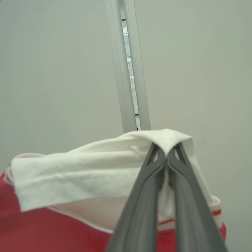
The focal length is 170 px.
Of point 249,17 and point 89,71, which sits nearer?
point 249,17

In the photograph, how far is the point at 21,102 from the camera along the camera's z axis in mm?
562

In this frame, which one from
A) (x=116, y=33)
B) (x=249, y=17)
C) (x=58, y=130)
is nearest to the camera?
(x=249, y=17)

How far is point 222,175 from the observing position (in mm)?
388

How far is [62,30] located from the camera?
496mm

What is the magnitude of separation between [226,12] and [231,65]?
122 mm

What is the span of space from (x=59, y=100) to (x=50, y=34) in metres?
0.183

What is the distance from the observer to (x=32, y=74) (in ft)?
1.776

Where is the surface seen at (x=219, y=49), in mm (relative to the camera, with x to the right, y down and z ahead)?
(212, -178, 362)

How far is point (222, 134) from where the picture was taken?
14.90 inches

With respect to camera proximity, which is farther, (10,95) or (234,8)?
(10,95)

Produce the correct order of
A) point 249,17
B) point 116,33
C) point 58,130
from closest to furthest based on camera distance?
point 249,17
point 116,33
point 58,130

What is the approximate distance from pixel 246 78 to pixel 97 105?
0.377 m

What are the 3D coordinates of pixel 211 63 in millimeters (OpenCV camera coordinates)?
(198, -148, 371)

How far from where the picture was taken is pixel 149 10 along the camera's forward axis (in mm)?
413

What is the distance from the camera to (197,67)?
385 mm

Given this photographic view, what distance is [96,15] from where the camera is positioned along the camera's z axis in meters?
0.459

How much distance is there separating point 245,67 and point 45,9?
0.549m

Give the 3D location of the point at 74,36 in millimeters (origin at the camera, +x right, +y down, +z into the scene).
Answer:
(-136, -237, 486)

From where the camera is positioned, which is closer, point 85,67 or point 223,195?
point 223,195

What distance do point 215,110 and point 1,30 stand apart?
2.147 feet

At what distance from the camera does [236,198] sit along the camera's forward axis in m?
0.382

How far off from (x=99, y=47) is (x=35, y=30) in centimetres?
20.2
